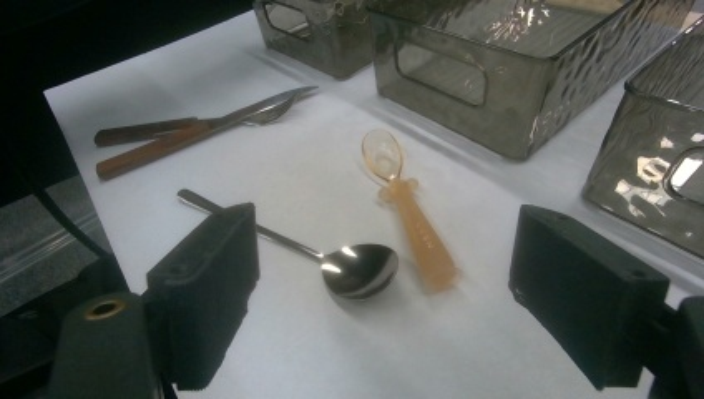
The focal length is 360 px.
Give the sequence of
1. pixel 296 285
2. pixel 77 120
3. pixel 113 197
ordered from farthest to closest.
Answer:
pixel 77 120, pixel 113 197, pixel 296 285

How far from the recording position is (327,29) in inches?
12.72

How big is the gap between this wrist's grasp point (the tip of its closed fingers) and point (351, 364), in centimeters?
9.7

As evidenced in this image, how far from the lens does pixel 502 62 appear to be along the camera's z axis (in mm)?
211

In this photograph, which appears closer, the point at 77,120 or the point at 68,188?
the point at 77,120

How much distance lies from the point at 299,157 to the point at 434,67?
0.121 meters

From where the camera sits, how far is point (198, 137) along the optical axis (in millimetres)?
317

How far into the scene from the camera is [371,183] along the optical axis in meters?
0.257

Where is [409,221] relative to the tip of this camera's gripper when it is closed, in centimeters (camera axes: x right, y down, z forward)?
(2.5, 0.7, 10.3)

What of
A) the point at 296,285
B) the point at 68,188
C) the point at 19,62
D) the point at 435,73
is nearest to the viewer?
the point at 296,285

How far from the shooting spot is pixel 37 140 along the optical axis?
113.4 centimetres

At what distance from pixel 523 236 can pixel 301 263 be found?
14.9 cm

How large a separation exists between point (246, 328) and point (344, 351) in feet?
0.183

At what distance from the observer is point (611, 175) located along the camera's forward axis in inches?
7.74

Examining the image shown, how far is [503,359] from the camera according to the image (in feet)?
0.547

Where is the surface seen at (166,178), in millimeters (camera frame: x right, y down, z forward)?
(-150, -17, 292)

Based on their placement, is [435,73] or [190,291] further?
[435,73]

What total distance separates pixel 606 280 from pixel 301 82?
346mm

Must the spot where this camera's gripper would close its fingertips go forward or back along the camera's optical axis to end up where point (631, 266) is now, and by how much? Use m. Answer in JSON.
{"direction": "back", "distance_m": 0.045}

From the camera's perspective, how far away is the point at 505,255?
20.4cm

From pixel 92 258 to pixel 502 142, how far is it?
1264mm

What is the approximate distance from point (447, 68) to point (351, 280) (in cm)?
16.0

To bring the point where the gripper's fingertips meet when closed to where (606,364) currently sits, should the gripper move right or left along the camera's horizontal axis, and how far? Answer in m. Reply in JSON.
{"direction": "right", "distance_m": 0.041}

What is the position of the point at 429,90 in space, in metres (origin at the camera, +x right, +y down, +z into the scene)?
(0.059, -0.083, 0.275)

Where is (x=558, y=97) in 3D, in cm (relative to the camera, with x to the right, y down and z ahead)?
(13.1, -6.5, 22.6)

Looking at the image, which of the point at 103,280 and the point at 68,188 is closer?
the point at 103,280

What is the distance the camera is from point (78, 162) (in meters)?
0.327
